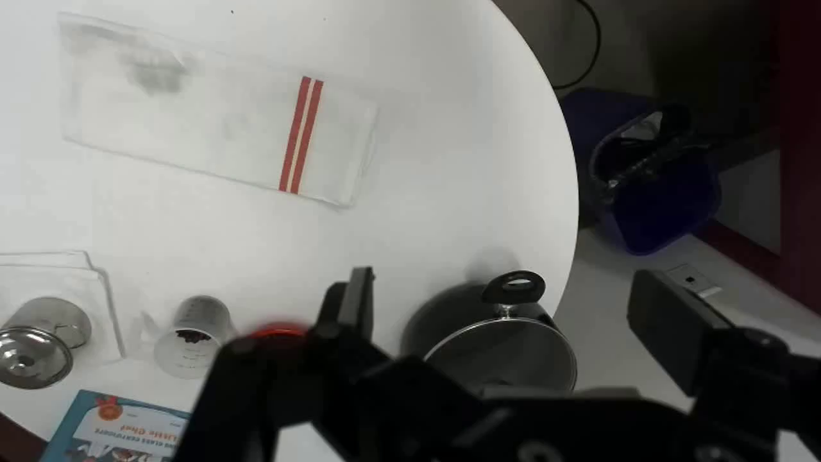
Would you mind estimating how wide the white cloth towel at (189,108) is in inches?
Approximately 5.5 inches.

